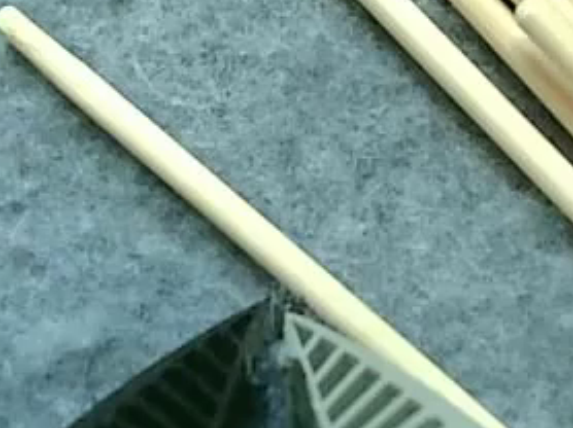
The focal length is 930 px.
Camera distance of the spot at pixel (388,243)? Report lengths in centimeters.

The spot at pixel (388,243) sits about 13.6 cm away.

Camera distance of the spot at pixel (538,120)? Report lengths in centimeters.

The spot at pixel (538,120) sits about 13.4 cm away.

Camera distance of the spot at pixel (363,268)? Report lengths in centimeters.

The spot at pixel (363,268) sits about 13.6 cm away.

Camera distance of the spot at pixel (425,70)? Report lengths in centimeters.

The spot at pixel (425,70) sits about 13.6 cm away.

